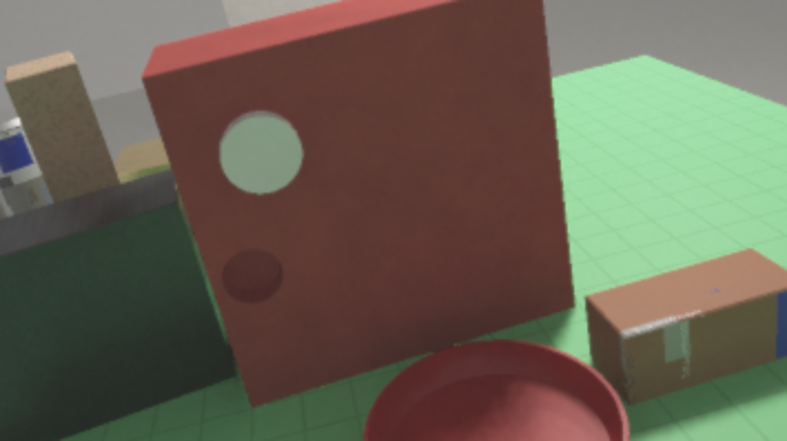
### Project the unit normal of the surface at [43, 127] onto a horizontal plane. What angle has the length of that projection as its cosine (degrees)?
0 deg

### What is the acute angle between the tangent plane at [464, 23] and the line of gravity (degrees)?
0 deg

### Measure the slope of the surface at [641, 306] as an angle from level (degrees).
0 deg

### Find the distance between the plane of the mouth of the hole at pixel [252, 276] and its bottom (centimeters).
1.2 centimetres

